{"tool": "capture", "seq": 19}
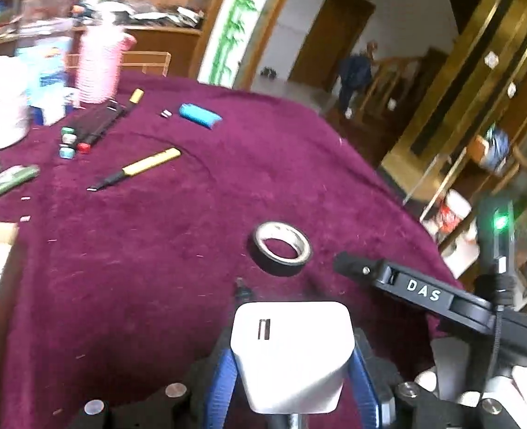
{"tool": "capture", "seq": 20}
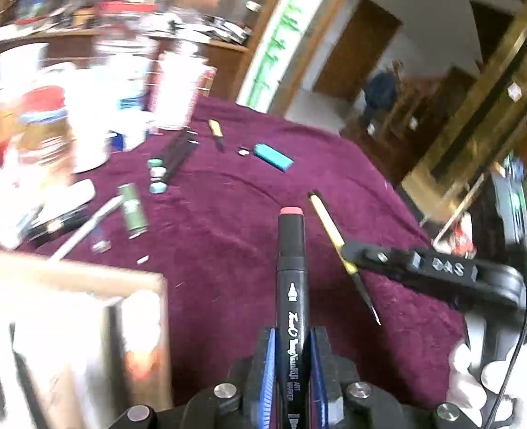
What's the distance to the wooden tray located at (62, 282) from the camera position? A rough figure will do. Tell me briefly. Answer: Looks like 19 cm.
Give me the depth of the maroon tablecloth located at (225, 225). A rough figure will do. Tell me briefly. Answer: Roughly 35 cm from the viewpoint.
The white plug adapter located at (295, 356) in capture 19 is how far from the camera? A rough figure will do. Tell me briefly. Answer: Depth: 9 cm.
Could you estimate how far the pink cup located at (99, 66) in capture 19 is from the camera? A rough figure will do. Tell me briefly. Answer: Around 38 cm.
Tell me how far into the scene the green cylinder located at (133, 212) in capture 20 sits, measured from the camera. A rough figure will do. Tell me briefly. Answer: Depth: 30 cm.
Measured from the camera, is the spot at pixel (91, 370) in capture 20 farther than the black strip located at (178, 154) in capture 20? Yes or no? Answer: No
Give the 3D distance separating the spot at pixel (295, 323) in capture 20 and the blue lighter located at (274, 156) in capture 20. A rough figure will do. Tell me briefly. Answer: The distance is about 43 cm.
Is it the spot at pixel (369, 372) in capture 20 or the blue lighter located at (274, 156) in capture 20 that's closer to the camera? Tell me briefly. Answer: the spot at pixel (369, 372) in capture 20
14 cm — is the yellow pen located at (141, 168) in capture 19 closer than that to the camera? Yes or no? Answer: No
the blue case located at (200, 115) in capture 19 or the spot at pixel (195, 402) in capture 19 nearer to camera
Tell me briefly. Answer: The spot at pixel (195, 402) in capture 19 is the nearer one.
